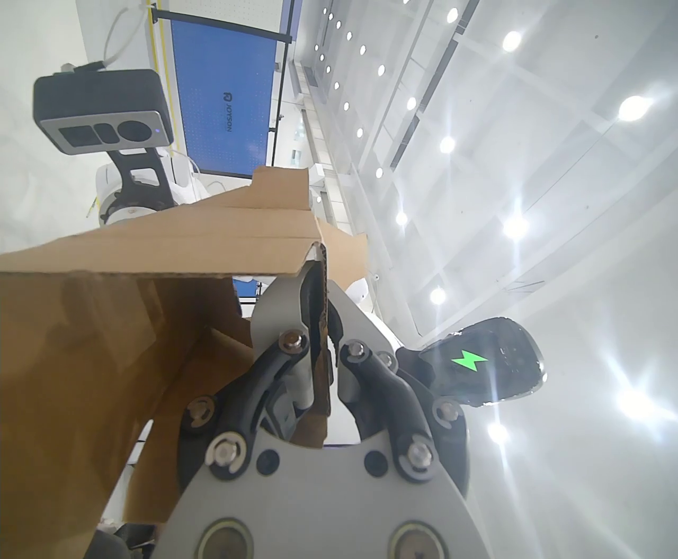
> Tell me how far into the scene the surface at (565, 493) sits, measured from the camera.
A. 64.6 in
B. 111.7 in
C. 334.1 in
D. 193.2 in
B
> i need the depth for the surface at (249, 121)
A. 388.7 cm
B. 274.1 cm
B
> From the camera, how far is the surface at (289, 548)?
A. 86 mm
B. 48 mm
B
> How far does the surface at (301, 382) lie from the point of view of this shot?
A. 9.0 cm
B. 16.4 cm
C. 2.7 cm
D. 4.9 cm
A
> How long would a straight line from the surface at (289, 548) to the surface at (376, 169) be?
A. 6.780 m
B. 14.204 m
A
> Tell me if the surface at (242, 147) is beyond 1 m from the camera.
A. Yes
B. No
A
